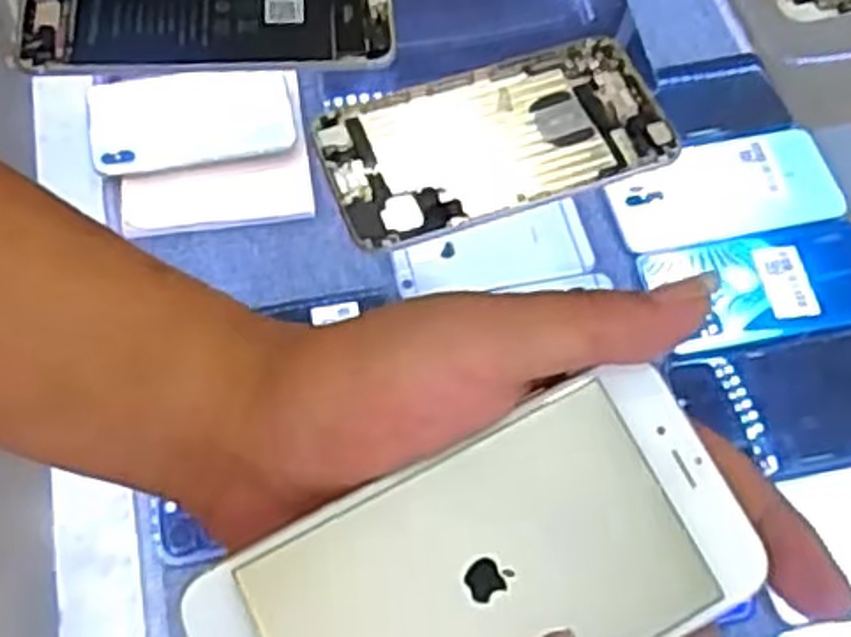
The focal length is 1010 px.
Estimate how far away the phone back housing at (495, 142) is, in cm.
40.3
